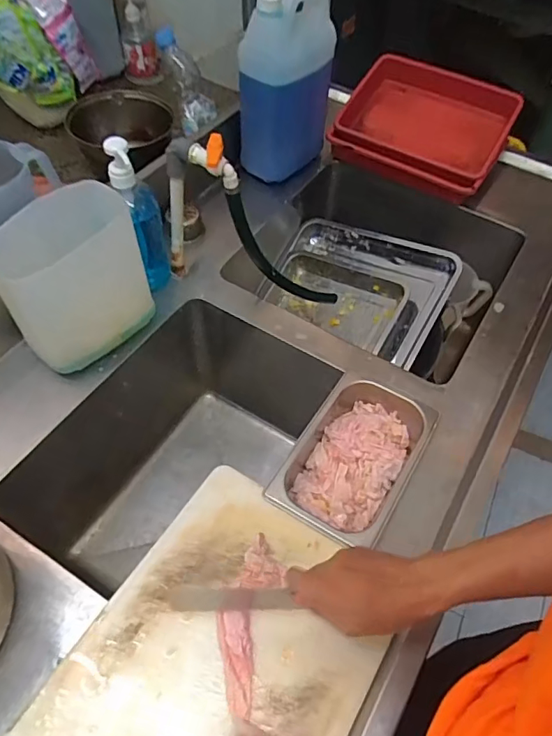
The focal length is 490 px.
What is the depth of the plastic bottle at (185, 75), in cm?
93.7
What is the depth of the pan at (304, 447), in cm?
73.1
